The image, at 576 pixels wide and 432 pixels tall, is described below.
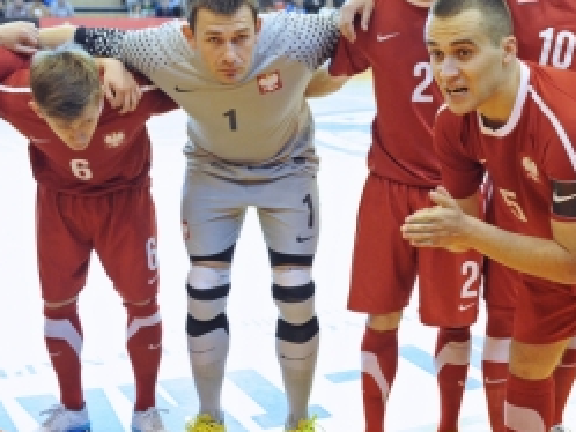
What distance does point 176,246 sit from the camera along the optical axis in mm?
7887

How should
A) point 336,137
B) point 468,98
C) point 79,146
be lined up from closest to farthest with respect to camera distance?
point 468,98 < point 79,146 < point 336,137

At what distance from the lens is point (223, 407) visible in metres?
5.02

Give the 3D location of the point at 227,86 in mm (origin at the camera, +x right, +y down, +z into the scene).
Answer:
(-253, -546, 4228)

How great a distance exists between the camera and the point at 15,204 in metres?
9.21

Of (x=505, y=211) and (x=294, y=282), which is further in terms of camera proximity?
(x=294, y=282)

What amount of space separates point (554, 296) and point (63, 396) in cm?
249

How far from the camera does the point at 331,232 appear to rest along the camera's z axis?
829 centimetres

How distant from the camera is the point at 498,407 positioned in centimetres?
437

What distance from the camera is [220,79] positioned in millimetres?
4116

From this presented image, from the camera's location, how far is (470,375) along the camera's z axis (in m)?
5.41

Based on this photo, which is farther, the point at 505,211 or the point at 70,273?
the point at 70,273

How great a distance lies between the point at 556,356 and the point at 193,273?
174 centimetres

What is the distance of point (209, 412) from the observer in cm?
463

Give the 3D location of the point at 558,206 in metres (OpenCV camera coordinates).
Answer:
(0.83, -0.03, 3.02)

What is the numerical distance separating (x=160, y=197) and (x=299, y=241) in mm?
5237

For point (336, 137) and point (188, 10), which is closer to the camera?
point (188, 10)

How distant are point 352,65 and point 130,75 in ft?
3.15

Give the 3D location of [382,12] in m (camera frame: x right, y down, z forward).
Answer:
(0.40, -0.86, 4.23)

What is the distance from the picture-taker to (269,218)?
449 cm

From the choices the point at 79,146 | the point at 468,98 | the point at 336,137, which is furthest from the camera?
the point at 336,137

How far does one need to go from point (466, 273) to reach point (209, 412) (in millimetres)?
1403

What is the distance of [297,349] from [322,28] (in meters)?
1.45
